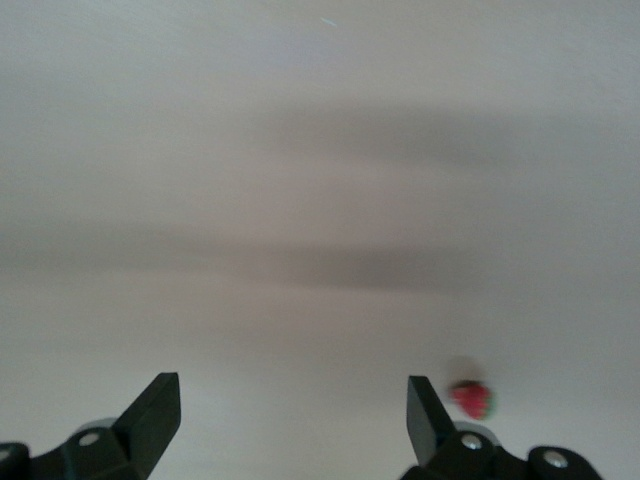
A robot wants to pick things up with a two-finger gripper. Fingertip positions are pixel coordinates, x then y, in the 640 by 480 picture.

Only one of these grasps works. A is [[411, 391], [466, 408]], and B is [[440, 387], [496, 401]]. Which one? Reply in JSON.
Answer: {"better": "B", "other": "finger_hits_object"}

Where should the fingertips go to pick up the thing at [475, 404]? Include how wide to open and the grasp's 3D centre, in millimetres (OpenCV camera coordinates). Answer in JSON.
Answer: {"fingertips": [[444, 402], [497, 382]], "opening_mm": 51, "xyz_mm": [134, 137, 348]}

